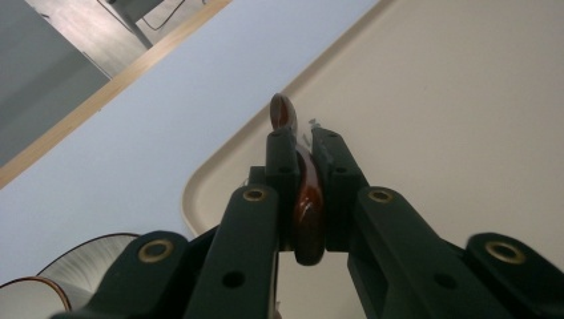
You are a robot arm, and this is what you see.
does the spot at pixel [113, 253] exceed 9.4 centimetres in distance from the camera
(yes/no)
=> Yes
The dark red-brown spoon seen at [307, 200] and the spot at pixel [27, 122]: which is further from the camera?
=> The spot at pixel [27, 122]
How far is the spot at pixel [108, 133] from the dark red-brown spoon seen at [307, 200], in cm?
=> Around 33.5 centimetres
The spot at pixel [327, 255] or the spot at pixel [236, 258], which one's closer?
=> The spot at pixel [236, 258]
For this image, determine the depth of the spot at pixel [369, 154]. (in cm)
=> Around 20.9 centimetres
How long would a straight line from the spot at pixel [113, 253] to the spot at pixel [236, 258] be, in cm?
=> Around 20.0 centimetres
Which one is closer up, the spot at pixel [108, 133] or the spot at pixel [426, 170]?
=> The spot at pixel [426, 170]
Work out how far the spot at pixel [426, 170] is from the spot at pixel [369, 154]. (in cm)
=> Around 3.9 centimetres
